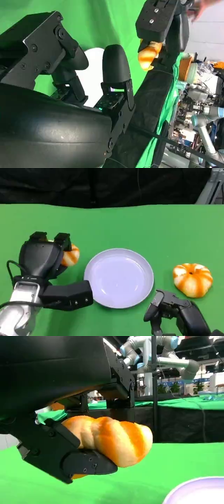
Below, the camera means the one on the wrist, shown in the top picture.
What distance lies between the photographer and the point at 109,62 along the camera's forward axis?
0.397ft
